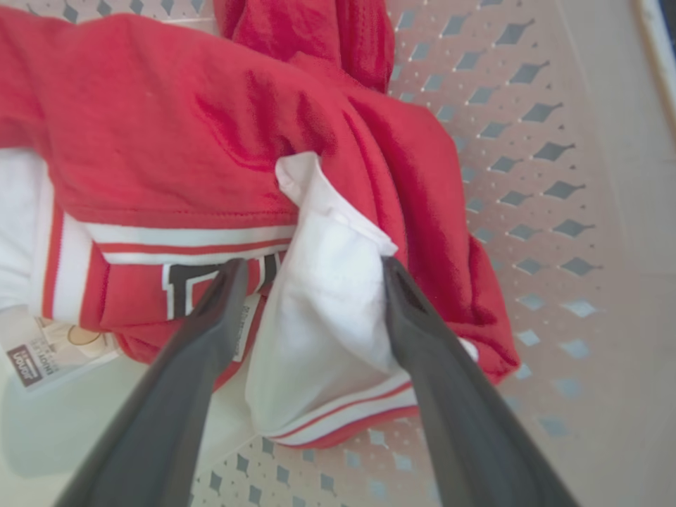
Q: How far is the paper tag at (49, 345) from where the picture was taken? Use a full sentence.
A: The paper tag at (49, 345) appears at a camera distance of 143 mm.
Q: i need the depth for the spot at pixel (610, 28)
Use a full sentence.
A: The depth at the spot at pixel (610, 28) is 81 mm.
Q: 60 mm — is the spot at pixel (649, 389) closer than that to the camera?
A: nope
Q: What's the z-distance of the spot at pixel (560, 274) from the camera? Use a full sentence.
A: The distance from the camera to the spot at pixel (560, 274) is 111 mm.
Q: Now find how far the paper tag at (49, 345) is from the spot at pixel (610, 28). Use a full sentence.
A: The vector from the spot at pixel (610, 28) to the paper tag at (49, 345) has a length of 224 mm.
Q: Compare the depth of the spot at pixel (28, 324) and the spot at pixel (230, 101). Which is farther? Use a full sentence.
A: In this photo, of the spot at pixel (28, 324) and the spot at pixel (230, 101), the more distant one is the spot at pixel (28, 324).
